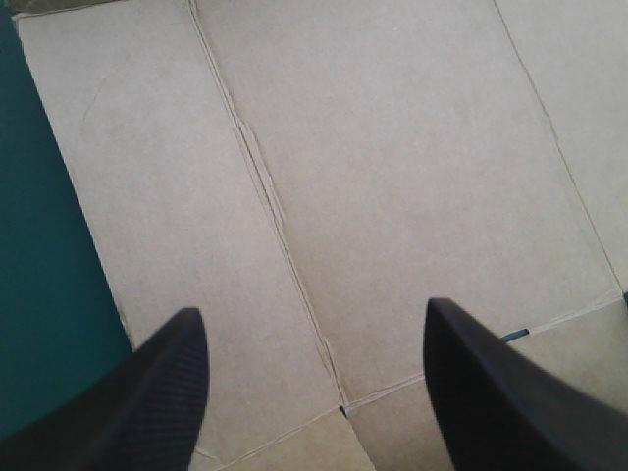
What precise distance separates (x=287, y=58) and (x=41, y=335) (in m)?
0.229

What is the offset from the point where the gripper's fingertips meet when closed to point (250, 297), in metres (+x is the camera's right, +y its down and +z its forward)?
(-0.038, 0.022, 0.178)

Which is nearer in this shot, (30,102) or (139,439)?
(139,439)

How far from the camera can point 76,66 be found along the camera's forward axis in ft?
1.016

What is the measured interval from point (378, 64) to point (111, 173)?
18.0 cm

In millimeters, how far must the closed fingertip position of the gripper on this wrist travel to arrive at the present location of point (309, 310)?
180

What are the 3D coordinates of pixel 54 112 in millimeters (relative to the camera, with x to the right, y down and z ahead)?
(-160, -62, 306)

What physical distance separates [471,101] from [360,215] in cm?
9.9

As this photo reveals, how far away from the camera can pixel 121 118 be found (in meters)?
0.307

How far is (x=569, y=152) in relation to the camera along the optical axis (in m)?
0.301

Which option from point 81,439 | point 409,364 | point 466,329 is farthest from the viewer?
point 409,364

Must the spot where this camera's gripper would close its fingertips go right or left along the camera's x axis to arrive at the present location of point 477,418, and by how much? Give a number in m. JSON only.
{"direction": "right", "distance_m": 0.028}

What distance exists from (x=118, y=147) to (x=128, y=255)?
0.223ft

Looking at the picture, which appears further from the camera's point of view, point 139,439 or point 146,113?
point 146,113

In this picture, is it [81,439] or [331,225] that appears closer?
[81,439]

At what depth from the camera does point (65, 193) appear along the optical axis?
0.306 metres

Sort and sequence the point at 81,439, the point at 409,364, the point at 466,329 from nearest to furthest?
the point at 81,439, the point at 466,329, the point at 409,364

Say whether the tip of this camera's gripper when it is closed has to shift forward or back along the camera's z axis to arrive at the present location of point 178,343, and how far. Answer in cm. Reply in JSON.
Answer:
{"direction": "back", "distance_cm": 2.3}

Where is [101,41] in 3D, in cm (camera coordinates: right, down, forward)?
(-13.3, -10.8, 31.1)

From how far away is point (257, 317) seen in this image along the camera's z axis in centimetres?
29.8

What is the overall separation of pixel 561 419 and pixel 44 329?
30.7 centimetres

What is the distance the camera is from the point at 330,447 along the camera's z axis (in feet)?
0.957

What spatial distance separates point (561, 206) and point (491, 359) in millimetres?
245

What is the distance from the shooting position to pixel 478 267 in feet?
0.975

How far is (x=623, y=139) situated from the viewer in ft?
0.987

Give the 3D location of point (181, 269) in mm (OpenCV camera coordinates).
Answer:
(-80, 36, 300)

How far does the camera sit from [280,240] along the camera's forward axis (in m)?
0.300
